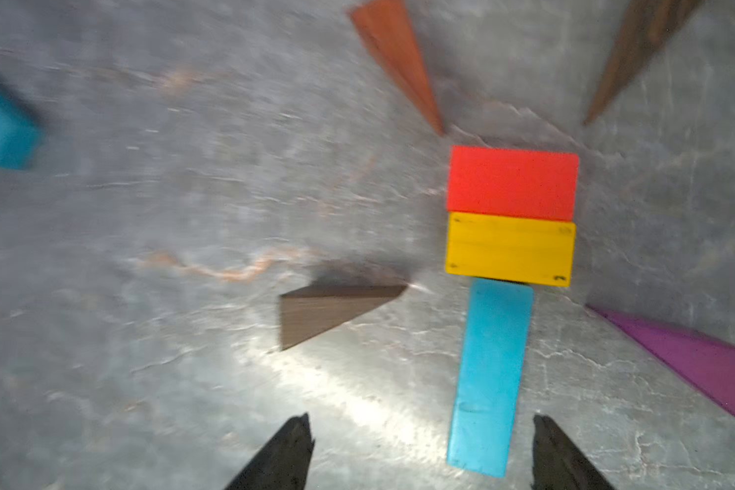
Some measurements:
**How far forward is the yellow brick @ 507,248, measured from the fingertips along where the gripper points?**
approx. 3.2 in

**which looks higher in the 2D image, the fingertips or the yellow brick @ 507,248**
the yellow brick @ 507,248

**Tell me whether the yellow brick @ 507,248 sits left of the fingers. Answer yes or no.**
no

